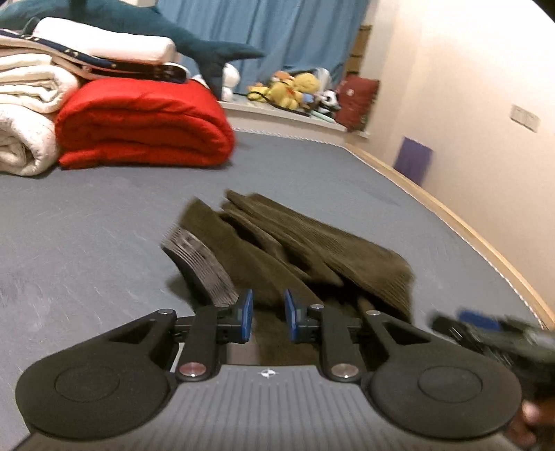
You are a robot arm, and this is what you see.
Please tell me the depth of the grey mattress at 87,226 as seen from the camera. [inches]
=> 16.9 in
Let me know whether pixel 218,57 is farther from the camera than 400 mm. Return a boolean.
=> true
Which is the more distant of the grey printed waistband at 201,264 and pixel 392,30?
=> pixel 392,30
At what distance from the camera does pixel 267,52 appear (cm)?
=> 160.4 cm
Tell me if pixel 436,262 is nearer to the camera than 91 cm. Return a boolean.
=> true
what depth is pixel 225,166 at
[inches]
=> 33.3 in
